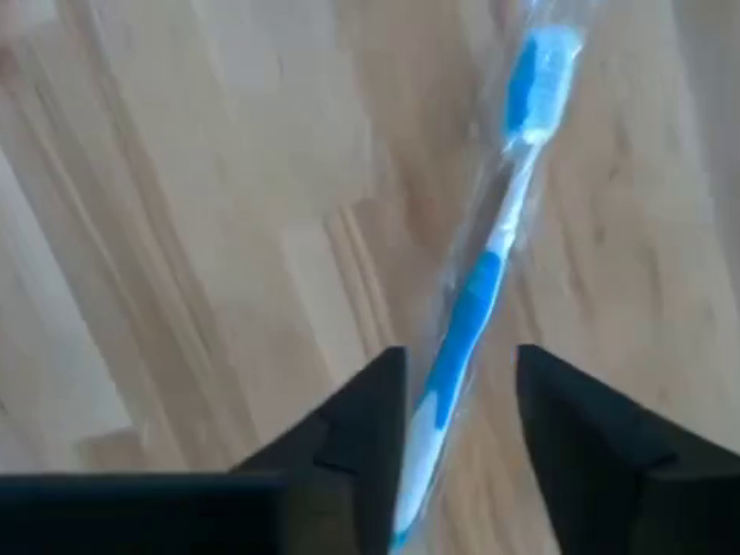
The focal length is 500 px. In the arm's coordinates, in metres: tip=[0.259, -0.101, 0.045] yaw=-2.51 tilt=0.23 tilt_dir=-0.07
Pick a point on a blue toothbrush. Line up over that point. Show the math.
Blue toothbrush: at (540, 84)
Where the gripper would land: (482, 302)
Offset right in the picture ≈ 0.014 m
Offset up in the picture ≈ 0.064 m
Picture right, in the arm's axes = (cos(yaw), sin(yaw)) = (cos(-2.51), sin(-2.51)) = (-0.807, -0.590)
Picture up, in the arm's axes = (-sin(yaw), cos(yaw)) = (0.590, -0.807)
Move = offset right × picture right + offset up × picture up = 0.014 × (-0.807, -0.590) + 0.064 × (0.590, -0.807) = (0.026, -0.060) m
Goal = tip + move = (0.259, -0.101) + (0.026, -0.060) = (0.285, -0.161) m
Length of the move = √(0.026² + (-0.060)²) = 0.065 m
Lined up before moving (within 0.02 m)? 0.065 ≥ 0.02, so no
